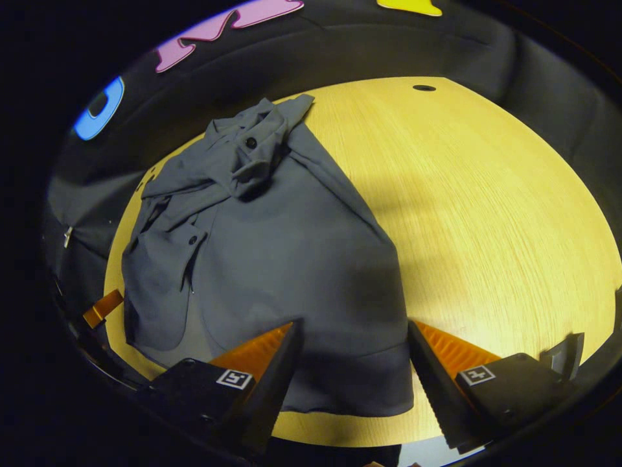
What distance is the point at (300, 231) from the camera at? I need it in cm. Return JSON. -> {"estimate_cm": 20.3}
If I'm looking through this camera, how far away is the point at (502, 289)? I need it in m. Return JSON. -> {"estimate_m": 0.108}
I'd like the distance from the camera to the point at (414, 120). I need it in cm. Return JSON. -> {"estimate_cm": 24.6}
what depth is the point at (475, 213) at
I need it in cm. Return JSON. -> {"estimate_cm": 14.9}
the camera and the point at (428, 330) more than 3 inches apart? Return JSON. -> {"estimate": true}
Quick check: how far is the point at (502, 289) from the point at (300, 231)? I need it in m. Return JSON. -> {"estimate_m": 0.195}
